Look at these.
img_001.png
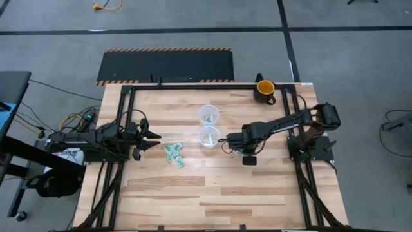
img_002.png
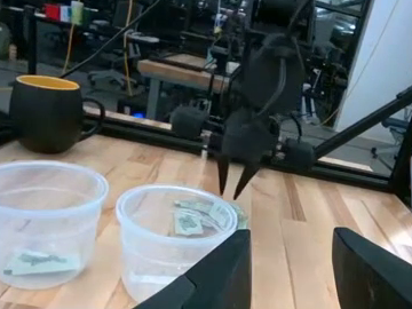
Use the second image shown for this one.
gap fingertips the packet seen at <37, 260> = 27.4cm
